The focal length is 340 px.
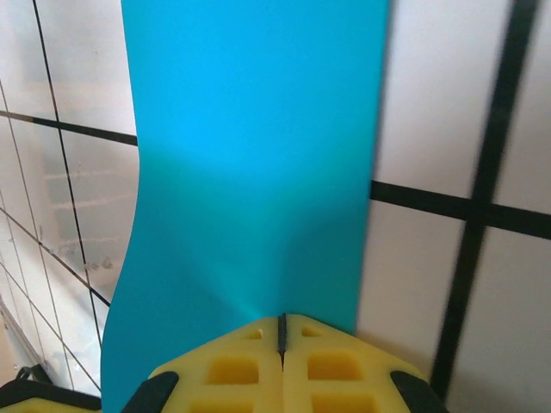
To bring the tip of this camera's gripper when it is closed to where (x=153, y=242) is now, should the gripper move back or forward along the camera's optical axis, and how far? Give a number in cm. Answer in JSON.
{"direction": "forward", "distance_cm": 3.9}

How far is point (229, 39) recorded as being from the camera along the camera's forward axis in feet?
0.280

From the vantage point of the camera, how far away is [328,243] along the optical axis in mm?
81

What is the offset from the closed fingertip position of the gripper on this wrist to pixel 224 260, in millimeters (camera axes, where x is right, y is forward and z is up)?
(-18, 15, 19)

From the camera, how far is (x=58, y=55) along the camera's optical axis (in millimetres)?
158

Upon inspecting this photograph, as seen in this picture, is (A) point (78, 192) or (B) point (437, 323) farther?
(A) point (78, 192)

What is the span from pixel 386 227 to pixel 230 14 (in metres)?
0.063

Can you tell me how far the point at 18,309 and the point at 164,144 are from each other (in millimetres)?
466

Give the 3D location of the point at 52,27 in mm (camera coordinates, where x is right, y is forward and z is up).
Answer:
(-102, 154, 84)

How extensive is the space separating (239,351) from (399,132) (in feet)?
0.179

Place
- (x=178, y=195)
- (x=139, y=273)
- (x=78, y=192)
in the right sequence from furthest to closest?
(x=78, y=192) > (x=139, y=273) > (x=178, y=195)

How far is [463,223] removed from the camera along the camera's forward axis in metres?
0.060

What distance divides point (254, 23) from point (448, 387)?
0.091m

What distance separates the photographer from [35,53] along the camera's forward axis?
0.177 m

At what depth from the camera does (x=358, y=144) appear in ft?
0.228

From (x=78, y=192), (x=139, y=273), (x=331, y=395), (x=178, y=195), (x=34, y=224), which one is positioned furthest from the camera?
(x=34, y=224)

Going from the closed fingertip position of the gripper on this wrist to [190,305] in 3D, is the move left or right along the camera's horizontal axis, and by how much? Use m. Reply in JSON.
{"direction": "left", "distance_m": 0.033}

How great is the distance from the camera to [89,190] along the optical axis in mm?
174

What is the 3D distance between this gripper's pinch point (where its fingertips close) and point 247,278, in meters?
0.020

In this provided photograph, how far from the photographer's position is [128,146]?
5.31 inches

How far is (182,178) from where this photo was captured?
0.112 metres

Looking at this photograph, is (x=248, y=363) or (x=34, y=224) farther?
(x=34, y=224)

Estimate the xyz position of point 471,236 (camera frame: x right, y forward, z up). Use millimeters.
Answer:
(35, 60, -5)

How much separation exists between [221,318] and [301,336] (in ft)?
0.152

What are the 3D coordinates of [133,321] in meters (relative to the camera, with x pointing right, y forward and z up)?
(-0.063, 0.150, -0.049)

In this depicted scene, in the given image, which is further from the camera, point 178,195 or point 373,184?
point 178,195

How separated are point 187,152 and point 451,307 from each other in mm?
84
